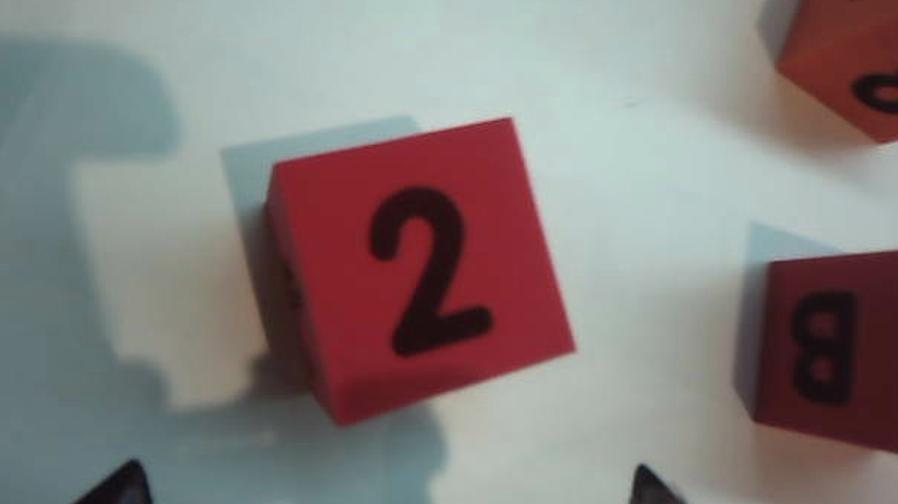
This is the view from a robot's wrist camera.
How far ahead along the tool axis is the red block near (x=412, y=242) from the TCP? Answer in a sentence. The fingertips would draw level with the red block near (x=412, y=242) after a forward move of 4.7 centimeters.
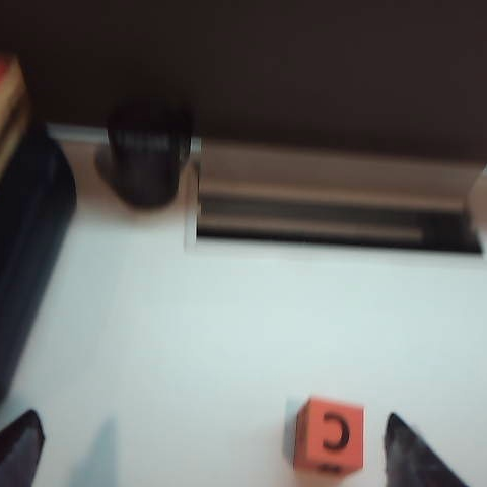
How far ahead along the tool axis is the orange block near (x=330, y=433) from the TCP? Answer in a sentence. The fingertips would draw level with the orange block near (x=330, y=433) after a forward move of 20.9 centimeters.
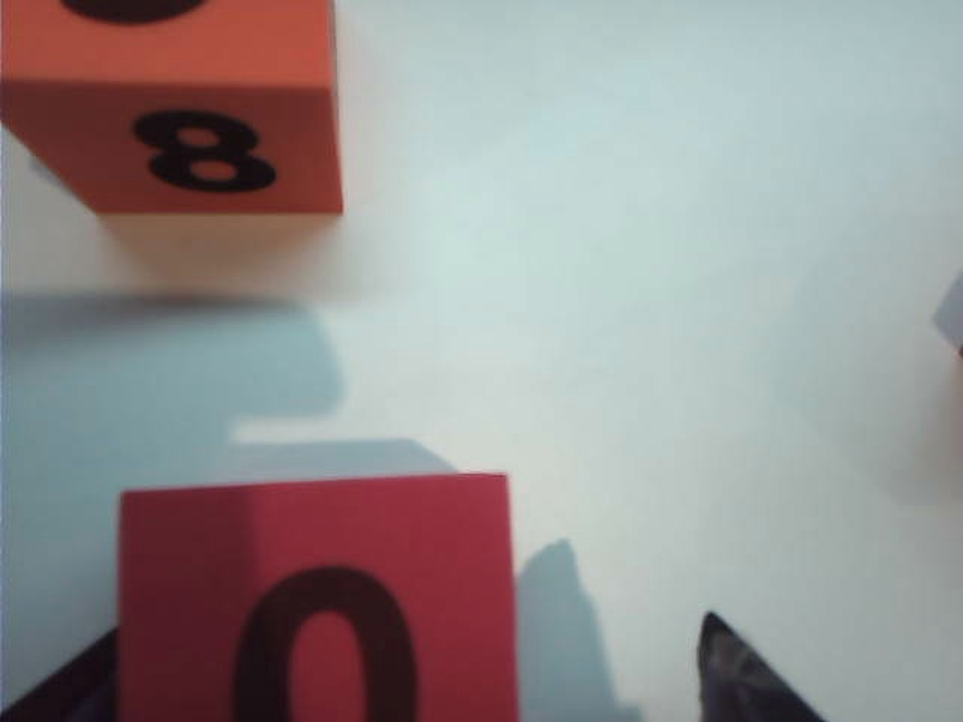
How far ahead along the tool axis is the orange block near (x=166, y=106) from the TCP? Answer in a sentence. The fingertips would draw level with the orange block near (x=166, y=106) after a forward move of 4.4 centimeters.
